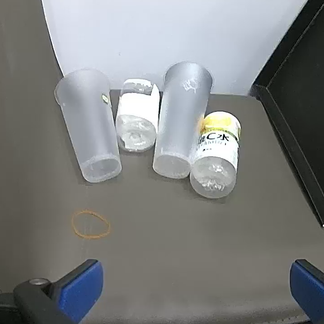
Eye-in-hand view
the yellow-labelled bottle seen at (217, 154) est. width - 0.058 m.
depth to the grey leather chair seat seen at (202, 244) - 0.417 m.
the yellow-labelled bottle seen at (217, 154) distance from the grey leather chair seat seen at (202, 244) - 0.116 m.
